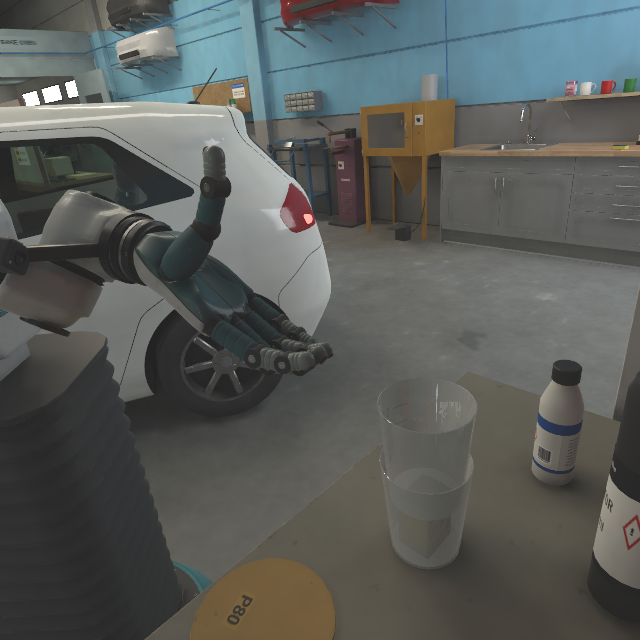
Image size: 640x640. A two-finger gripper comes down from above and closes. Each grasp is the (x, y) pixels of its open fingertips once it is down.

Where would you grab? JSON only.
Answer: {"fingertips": [[540, 385], [588, 394]]}

